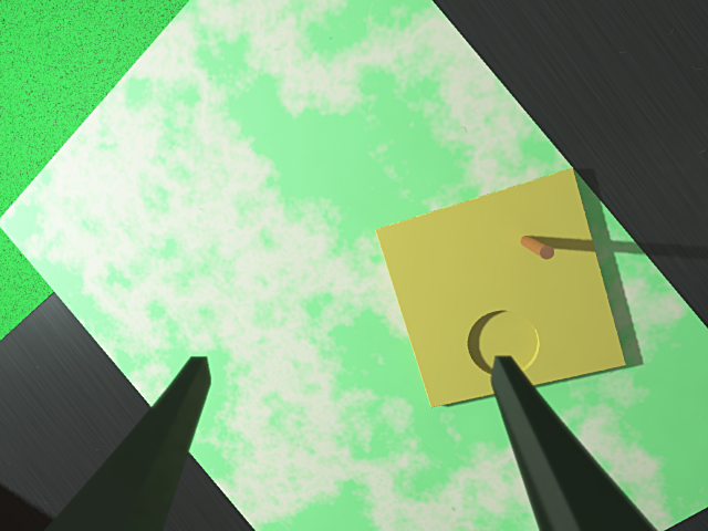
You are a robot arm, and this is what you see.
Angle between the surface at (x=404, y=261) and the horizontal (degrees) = 0
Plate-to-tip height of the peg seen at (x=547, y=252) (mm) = 65
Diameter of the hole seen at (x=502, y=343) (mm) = 51
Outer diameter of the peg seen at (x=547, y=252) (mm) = 8
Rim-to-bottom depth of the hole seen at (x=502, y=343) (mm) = 6
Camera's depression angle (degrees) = 76
